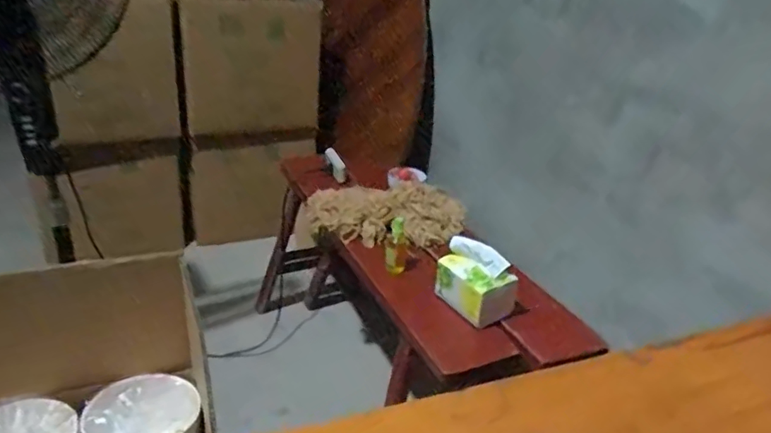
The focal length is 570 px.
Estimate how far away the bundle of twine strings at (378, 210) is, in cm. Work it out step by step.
Edge pixels: (304, 212), (466, 212)
Actual span ≈ 40.3 cm
Span in pixels = 466 - 304 = 162 px
Distance from the camera = focal length × actual span / span in pixels = 570 × 40.3 / 162 = 141.8 cm
